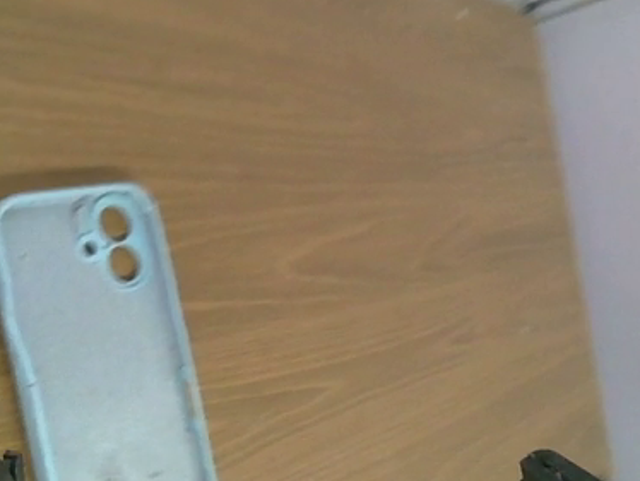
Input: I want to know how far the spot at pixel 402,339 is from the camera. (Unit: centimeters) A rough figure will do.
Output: 45 centimeters.
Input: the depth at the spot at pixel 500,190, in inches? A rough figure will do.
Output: 24 inches.
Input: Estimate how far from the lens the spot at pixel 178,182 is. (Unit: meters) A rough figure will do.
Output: 0.32 meters.
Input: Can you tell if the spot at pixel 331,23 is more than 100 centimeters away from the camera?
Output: No.
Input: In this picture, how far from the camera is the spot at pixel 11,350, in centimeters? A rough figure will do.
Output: 24 centimeters.
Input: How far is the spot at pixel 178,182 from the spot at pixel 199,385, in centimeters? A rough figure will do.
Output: 10 centimeters.
